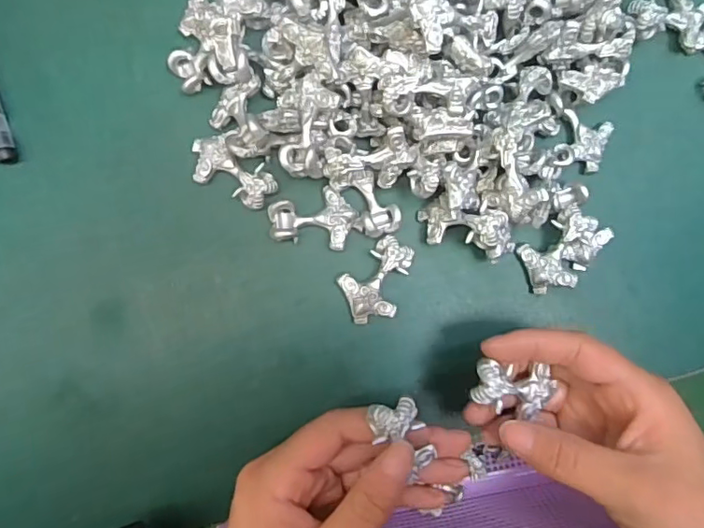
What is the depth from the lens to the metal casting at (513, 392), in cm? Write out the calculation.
Edge pixels: (473, 387), (555, 395)
Real size parallel to the image plane ≈ 3.5 cm
Size in pixels = √((555 − 473)² + (395 − 387)²) = 82 px
Focal length ≈ 550 px
Distance = focal length × real size / size in pixels = 550 × 3.5 / 82 = 23.5 cm
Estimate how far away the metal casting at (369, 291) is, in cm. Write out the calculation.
Edge pixels: (349, 312), (414, 252)
Real size parallel to the image plane ≈ 4.2 cm
Size in pixels = √((414 − 349)² + (312 − 252)²) = 88 px
Distance = focal length × real size / size in pixels = 550 × 4.2 / 88 = 26.2 cm
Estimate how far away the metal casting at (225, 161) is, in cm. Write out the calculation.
Edge pixels: (195, 140), (270, 195)
Real size parallel to the image plane ≈ 4.3 cm
Size in pixels = √((270 − 195)² + (195 − 140)²) = 93 px
Distance = focal length × real size / size in pixels = 550 × 4.3 / 93 = 25.4 cm
